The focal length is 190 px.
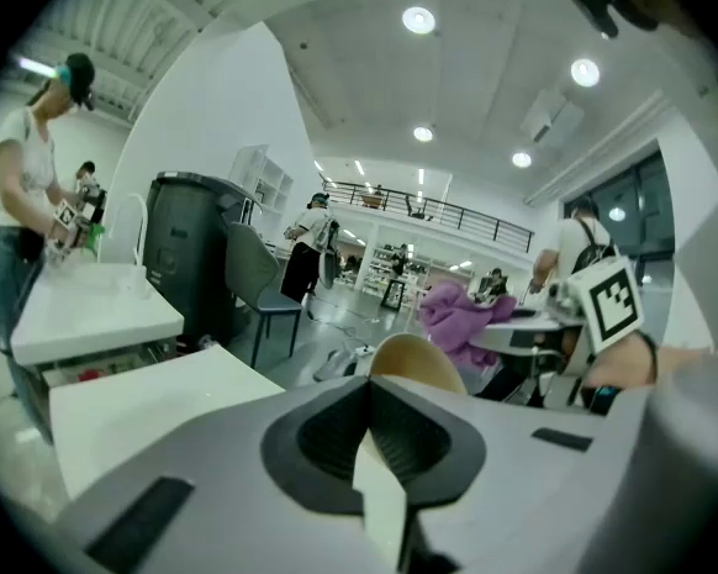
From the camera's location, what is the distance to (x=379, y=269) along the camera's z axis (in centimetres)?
502.4

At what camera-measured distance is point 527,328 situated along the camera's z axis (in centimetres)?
13.9

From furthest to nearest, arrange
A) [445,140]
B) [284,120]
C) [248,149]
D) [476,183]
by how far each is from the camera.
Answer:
[476,183] > [445,140] > [284,120] > [248,149]

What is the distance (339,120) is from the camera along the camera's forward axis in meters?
4.070

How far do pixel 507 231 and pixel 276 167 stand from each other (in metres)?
5.929

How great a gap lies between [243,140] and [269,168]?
0.488m

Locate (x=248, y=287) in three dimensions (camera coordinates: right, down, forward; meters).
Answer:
(-0.543, 0.001, 0.837)

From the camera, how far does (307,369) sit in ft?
3.831

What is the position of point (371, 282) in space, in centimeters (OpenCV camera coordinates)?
(35.7, -13.7, 507.1)

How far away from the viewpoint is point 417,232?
184.68 inches

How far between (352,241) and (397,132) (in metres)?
3.305

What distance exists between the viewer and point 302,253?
1.922 m

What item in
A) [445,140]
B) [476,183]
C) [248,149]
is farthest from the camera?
[476,183]

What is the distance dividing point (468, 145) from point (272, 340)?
18.968 feet

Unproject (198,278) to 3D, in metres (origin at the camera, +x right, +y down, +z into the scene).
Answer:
(-0.838, -0.042, 0.793)

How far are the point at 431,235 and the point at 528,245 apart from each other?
10.163ft

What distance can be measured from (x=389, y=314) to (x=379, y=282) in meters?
1.748

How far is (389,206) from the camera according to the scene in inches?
199.67

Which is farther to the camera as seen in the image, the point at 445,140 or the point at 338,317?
the point at 445,140

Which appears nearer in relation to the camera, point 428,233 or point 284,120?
point 284,120

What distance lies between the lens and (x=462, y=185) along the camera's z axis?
178.57 inches

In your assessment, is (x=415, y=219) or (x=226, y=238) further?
(x=415, y=219)

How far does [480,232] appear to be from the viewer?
4.535 metres
